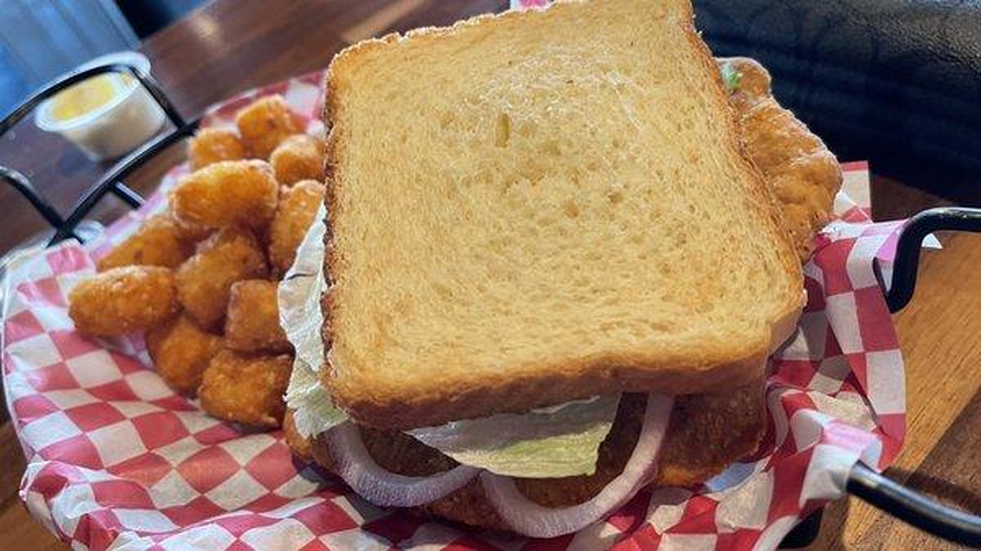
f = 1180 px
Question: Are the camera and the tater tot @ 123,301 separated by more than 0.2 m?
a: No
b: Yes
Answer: b

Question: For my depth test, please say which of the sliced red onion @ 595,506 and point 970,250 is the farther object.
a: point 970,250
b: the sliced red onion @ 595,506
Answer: a

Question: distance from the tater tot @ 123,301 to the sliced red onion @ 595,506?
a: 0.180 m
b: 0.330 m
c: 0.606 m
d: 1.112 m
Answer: a

